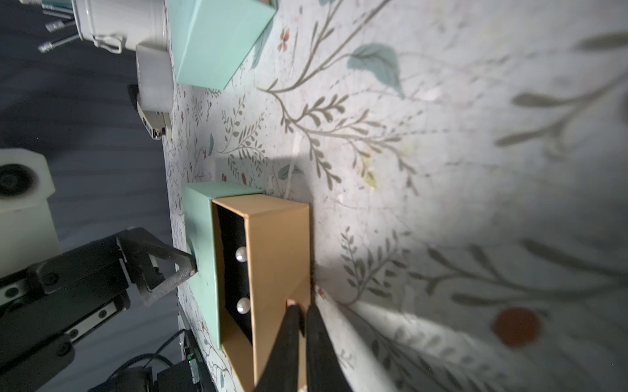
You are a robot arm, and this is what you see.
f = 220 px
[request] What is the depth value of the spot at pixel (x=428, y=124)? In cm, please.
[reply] Somewhere near 6.3 centimetres.
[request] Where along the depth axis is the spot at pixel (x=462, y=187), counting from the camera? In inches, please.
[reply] About 2.3 inches.
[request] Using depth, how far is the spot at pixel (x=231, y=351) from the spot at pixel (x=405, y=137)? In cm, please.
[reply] I'd say 15.1 centimetres.
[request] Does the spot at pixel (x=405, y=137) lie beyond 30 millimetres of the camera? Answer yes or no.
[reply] yes
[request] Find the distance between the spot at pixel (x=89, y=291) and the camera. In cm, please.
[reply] Maybe 16.9 centimetres.
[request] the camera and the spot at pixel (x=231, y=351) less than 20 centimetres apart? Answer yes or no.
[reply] yes
